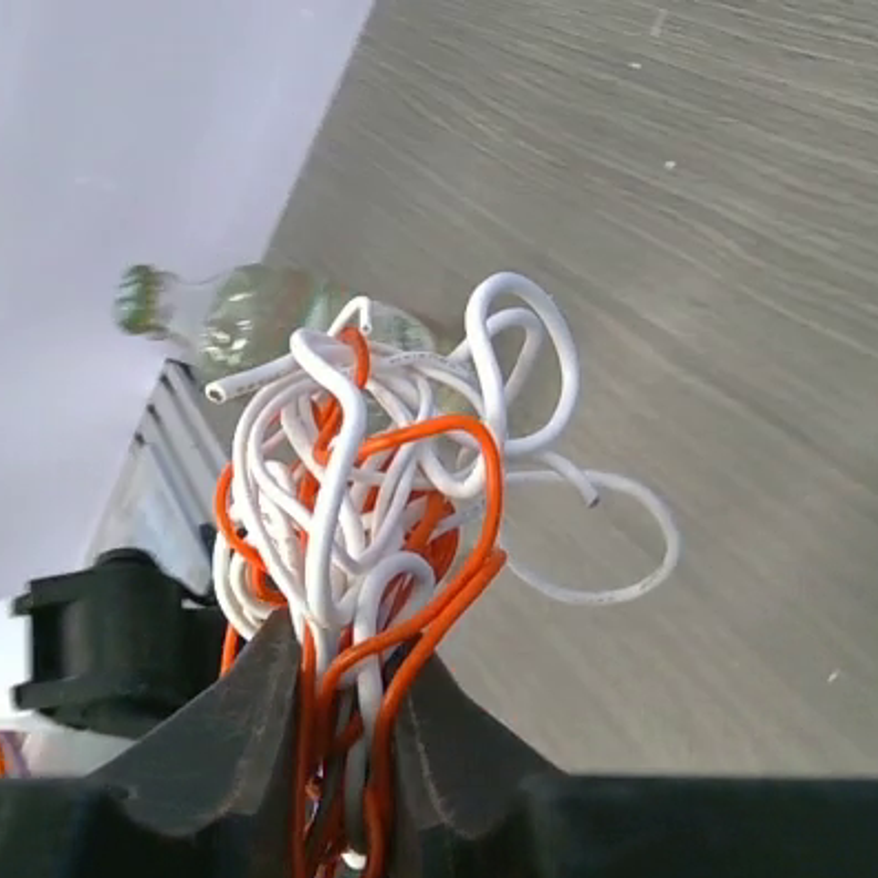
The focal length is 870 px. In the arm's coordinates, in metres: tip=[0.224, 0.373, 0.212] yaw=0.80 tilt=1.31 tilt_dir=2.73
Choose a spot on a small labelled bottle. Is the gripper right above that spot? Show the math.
Small labelled bottle: at (233, 321)
Going straight down, the gripper lands at: (856, 691)
Offset right in the image ≈ -0.170 m
Offset up in the image ≈ 0.152 m
Image right, in the arm's axes = (cos(yaw), sin(yaw)) = (cos(0.80), sin(0.80)) = (0.697, 0.717)
Image up, in the arm's axes = (-sin(yaw), cos(yaw)) = (-0.717, 0.697)
Move = offset right × image right + offset up × image up = -0.170 × (0.697, 0.717) + 0.152 × (-0.717, 0.697) = (-0.227, -0.016) m
Goal = tip + move = (0.224, 0.373) + (-0.227, -0.016) = (-0.003, 0.357) m
Distance to move = √((-0.227)² + (-0.016)²) = 0.228 m
Lined up (within 0.02 m)? 0.228 ≥ 0.02, so no
